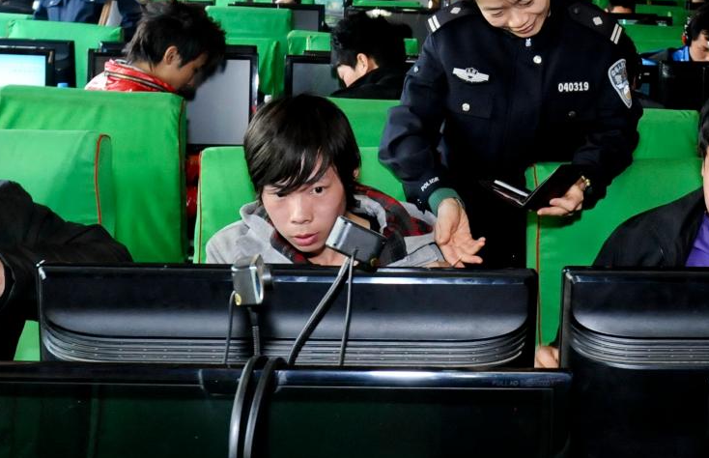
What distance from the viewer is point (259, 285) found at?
38.3 inches

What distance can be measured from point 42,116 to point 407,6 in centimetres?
569

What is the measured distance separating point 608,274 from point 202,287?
0.31 metres

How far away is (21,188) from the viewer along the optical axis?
2.00m

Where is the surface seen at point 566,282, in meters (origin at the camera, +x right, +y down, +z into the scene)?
(0.17, 0.04, 1.10)

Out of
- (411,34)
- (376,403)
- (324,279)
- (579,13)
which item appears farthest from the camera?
(411,34)

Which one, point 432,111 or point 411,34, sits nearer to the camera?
point 432,111

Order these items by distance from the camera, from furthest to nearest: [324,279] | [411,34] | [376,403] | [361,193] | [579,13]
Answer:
[411,34] → [579,13] → [361,193] → [324,279] → [376,403]

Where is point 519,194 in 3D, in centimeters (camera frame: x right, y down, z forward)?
(27, -6, 225)

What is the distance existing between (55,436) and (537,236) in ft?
5.31

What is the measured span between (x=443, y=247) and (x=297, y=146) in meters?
0.33

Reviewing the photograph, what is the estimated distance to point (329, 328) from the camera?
107 cm

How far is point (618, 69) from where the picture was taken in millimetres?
2709

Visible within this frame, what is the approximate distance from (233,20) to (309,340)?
6354 mm

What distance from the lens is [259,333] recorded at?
105 centimetres

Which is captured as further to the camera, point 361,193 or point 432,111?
point 432,111

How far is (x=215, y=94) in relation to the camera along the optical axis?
428 centimetres

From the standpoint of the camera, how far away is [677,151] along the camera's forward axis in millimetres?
2901

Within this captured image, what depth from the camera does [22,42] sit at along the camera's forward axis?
179 inches

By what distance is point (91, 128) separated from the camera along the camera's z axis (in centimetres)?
315

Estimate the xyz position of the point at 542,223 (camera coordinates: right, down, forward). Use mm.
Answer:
(325, -9, 2420)

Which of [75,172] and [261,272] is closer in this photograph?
[261,272]

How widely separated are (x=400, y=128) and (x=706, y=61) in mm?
2432
